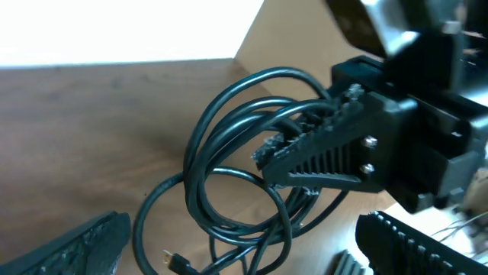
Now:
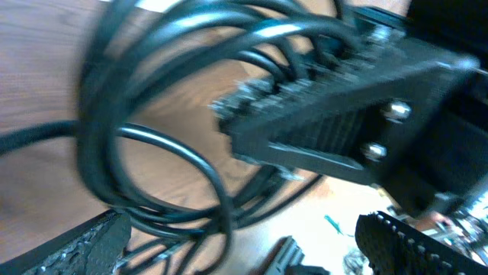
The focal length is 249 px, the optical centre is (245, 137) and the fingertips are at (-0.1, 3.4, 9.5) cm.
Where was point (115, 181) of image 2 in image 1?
[204, 210]
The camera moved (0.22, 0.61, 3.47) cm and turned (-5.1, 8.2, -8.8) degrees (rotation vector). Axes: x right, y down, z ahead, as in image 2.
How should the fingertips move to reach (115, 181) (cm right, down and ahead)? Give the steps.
In image 1: (204, 210)
Lens distortion: small
With the camera's turn undone = (204, 210) rotated by (5.1, -8.2, 8.8) degrees = (158, 179)
Disparity in x = 158 - 115 = 43 px
Pixels from centre = 158 - 245 = -87 px
Depth = (focal length * move right - pixels from centre * move ahead) / disparity = (249 * 0.22 - (-87) * 3.47) / 43 = (54.78 - (-301.89)) / 43 = 356.67 / 43 = 8.3 cm
Right of the camera = (x - centre x) * depth / focal length = (115 - 245) * 8.3 / 249 = -4.3 cm
Down from the camera = (y - centre y) * depth / focal length = (181 - 137) * 8.3 / 249 = 1.5 cm
From the fingertips = (right, down, depth) - fingertips = (-4.3, 1.5, 8.3) - (-0.1, 3.4, 9.5) = (-4.2, -1.9, -1.2) cm
Would the fingertips close on that exact spot? no
